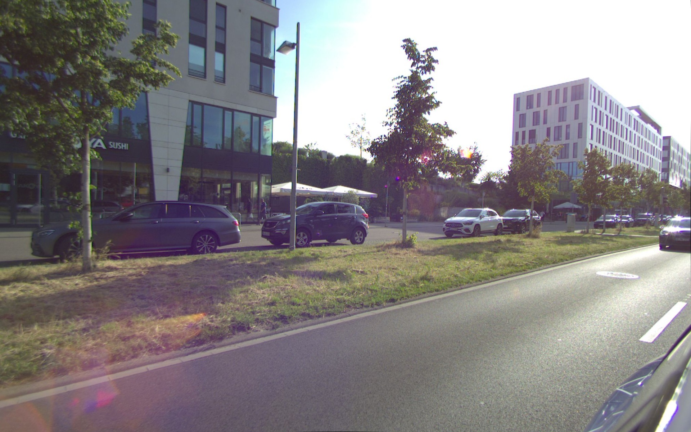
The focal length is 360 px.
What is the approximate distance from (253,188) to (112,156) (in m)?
9.40

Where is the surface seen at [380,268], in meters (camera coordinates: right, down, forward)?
(0.95, 1.27, 8.43)

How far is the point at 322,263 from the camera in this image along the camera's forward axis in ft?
28.8

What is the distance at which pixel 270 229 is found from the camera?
39.5ft

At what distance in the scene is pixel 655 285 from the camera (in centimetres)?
750

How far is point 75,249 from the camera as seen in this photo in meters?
6.80

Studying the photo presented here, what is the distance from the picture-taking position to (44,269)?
22.0ft

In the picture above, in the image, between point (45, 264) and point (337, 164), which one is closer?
point (45, 264)

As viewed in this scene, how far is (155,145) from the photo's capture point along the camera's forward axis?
19309 millimetres

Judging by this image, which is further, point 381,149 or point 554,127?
point 554,127

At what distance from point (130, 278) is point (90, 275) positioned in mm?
661

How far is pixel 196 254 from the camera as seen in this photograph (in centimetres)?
950

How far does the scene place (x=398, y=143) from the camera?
11664 millimetres

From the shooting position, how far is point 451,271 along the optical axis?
8286 mm

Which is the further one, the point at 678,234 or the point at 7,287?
the point at 678,234

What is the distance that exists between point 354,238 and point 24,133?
9825mm

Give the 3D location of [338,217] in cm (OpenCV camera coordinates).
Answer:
(-7, 22, 1316)

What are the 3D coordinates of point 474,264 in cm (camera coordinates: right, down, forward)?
(343, 128, 915)

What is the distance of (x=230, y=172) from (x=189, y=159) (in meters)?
2.71

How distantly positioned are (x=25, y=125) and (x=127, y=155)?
13505 mm

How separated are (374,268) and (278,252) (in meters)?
3.21

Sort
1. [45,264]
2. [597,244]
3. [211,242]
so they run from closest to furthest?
[45,264], [211,242], [597,244]

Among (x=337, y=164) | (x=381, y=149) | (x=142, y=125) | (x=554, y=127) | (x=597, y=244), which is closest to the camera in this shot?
(x=381, y=149)
